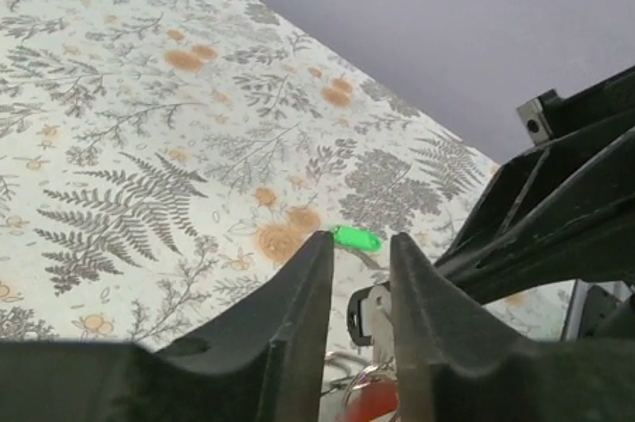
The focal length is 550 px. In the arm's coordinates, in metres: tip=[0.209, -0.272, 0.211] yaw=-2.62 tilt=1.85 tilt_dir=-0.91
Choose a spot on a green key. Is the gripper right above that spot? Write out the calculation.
Green key: pixel (363, 239)
Spot straight below the gripper: below the image
Gap right in the image ≈ 0.087 m
Gap up in the image ≈ 0.252 m
Image right, in the arm's axes = (cos(yaw), sin(yaw)) = (cos(-2.62), sin(-2.62)) = (-0.867, -0.498)
Image up, in the arm's axes = (-sin(yaw), cos(yaw)) = (0.498, -0.867)
Move = gap right × image right + gap up × image up = 0.087 × (-0.867, -0.498) + 0.252 × (0.498, -0.867) = (0.050, -0.262) m
Goal = tip + move = (0.209, -0.272) + (0.050, -0.262) = (0.259, -0.534) m
Length of the move = √(0.050² + (-0.262)²) = 0.267 m
Lined up (within 0.02 m)? 0.267 ≥ 0.02, so no
